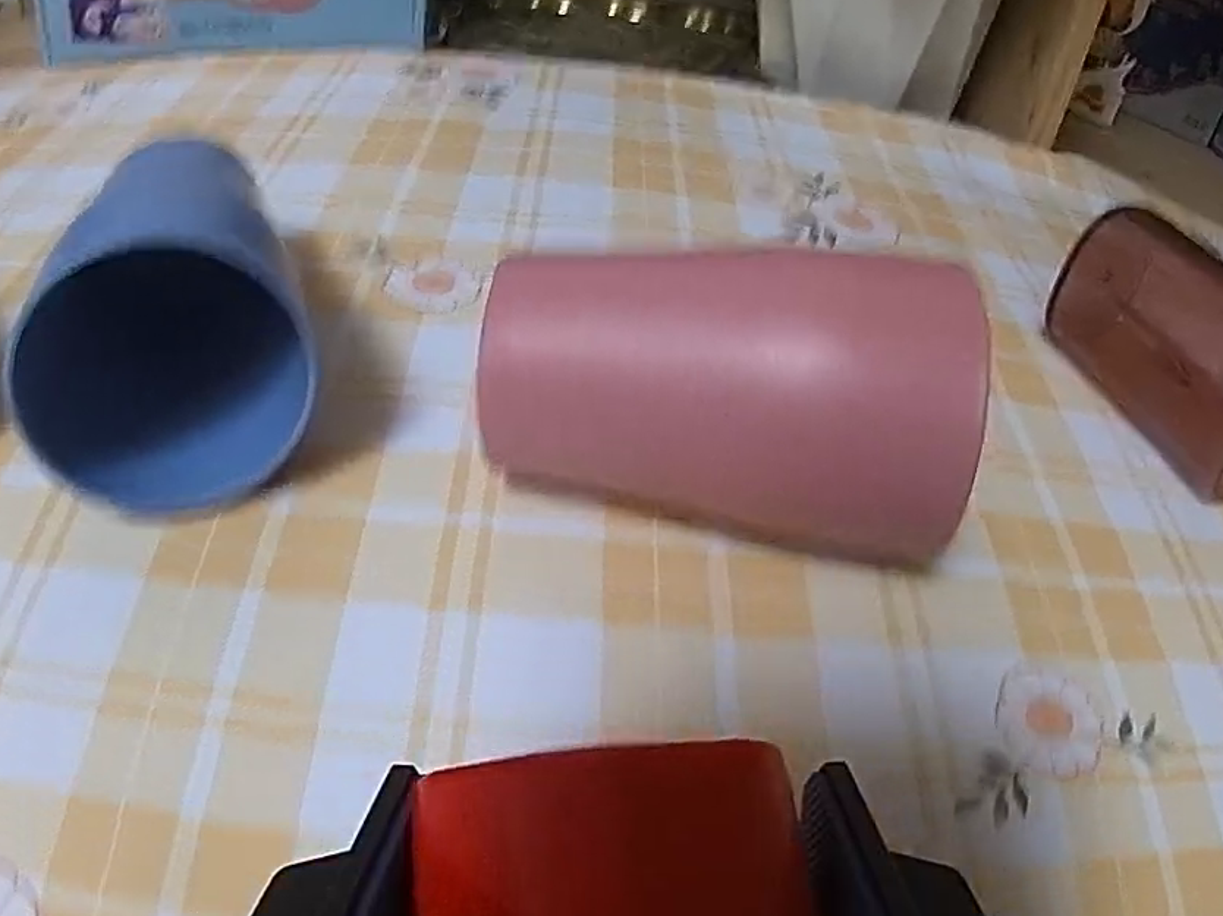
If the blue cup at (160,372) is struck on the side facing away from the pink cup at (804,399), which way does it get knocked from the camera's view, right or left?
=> right
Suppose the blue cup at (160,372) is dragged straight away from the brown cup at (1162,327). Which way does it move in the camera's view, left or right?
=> left
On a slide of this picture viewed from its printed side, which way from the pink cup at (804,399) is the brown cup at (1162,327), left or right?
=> right
